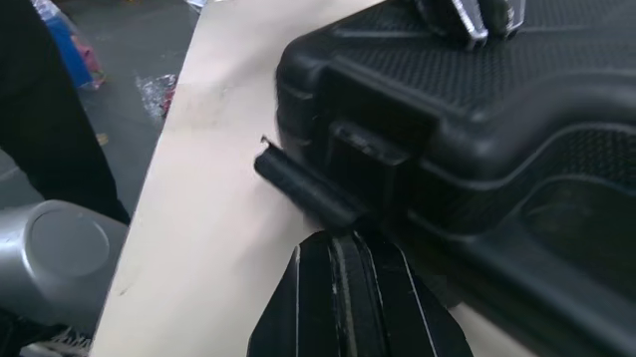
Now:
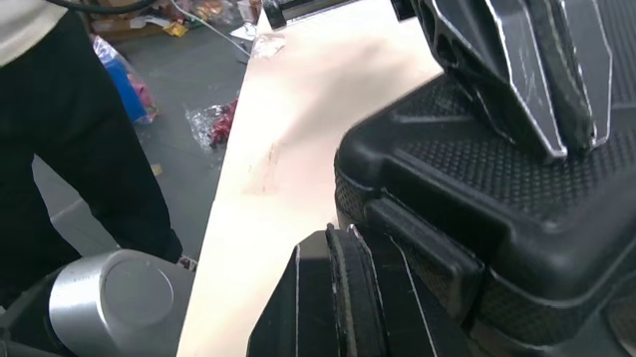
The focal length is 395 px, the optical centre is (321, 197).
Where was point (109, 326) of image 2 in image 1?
[35, 275]
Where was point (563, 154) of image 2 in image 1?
[484, 36]
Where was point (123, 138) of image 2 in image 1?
[63, 97]
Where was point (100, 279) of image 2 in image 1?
[25, 227]
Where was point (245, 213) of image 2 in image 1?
[183, 143]
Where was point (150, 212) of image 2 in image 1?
[93, 180]
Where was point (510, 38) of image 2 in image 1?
out of view
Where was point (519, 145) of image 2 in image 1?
[447, 36]
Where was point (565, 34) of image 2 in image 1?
out of view
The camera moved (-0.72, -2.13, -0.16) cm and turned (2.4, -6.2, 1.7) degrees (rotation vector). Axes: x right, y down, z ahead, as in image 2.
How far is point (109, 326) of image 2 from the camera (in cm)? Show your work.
Same point in image 1: (35, 275)
Lens distortion: small
Corrected for the turn = (35, 275) rotated by (-2.4, 6.2, -1.7) degrees = (96, 294)
Disparity in y = 294 - 326 = -32 px
Pixels from centre = 294 - 197 = 97 px
Depth = (focal length * move down - pixels from centre * move ahead) / disparity = (395 * (-2.13) - 97 * (-0.16)) / (-32) = (-841.35 - (-15.52)) / (-32) = -825.83 / (-32) = 25.8 cm
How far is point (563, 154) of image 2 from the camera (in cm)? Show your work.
Same point in image 1: (484, 36)
Lens distortion: small
Corrected for the turn = (484, 36) rotated by (-2.4, 6.2, -1.7) degrees = (528, 42)
Disparity in y = 42 - 154 = -112 px
Pixels from centre = 42 - 197 = -155 px
Depth = (focal length * move down - pixels from centre * move ahead) / disparity = (395 * (-2.13) - (-155) * (-0.16)) / (-112) = (-841.35 - 24.8) / (-112) = -866.15 / (-112) = 7.7 cm
